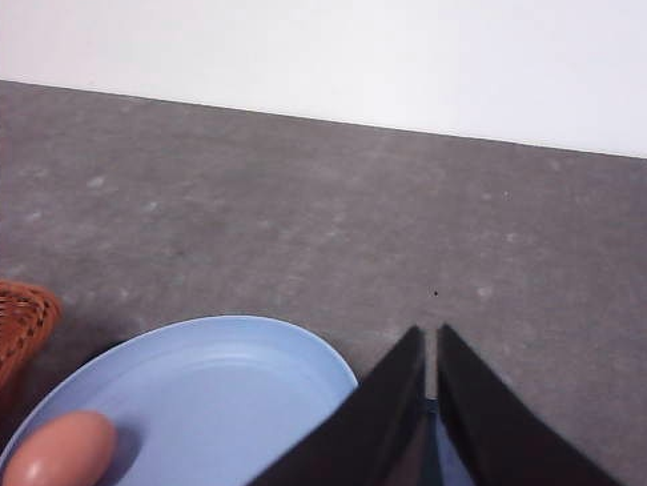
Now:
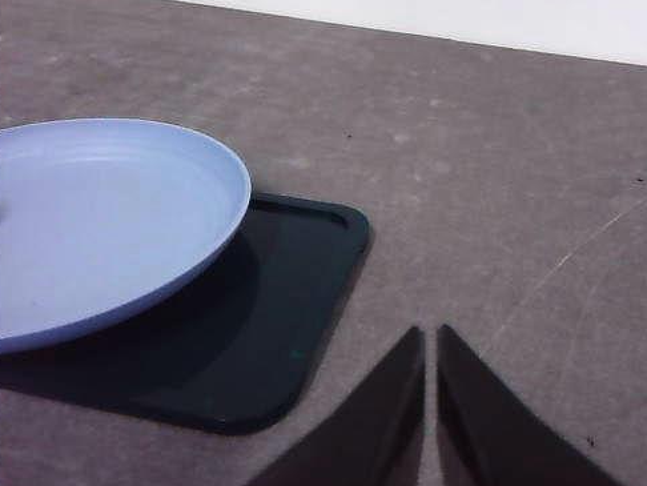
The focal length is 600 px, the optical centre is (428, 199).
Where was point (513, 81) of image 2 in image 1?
[584, 201]
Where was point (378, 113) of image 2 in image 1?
[459, 258]
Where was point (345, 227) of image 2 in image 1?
hidden
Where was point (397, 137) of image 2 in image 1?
[481, 291]
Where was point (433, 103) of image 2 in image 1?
[509, 238]
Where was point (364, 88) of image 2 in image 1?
[441, 223]
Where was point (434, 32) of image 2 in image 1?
[500, 136]
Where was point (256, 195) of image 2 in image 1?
hidden
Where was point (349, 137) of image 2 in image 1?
[436, 295]
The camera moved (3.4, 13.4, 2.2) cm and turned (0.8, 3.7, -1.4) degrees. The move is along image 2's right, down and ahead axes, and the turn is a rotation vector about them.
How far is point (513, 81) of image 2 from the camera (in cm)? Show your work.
In image 1: (584, 201)
Lens distortion: small
Without the rotation = (584, 201) rotated by (-0.8, -3.7, 1.4) degrees = (543, 213)
Shift in y = 213 − 81 = 132 px
Pixels from centre = 213 − 199 = 14 px
Depth = (focal length × move down − pixels from centre × move ahead) / shift = (600 × 13.4 − 14 × 2.2) / 132 = (8040 − 30.8) / 132 = 8009.2 / 132 = 60.7 cm
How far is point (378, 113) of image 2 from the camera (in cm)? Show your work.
In image 1: (459, 258)
Lens distortion: small
Without the rotation = (459, 258) rotated by (-0.8, -3.7, 1.4) degrees = (419, 267)
Shift in y = 267 − 113 = 154 px
Pixels from centre = 267 − 199 = 68 px
Depth = (focal length × move down − pixels from centre × move ahead) / shift = (600 × 13.4 − 68 × 2.2) / 154 = (8040 − 149.6) / 154 = 7890.4 / 154 = 51.2 cm
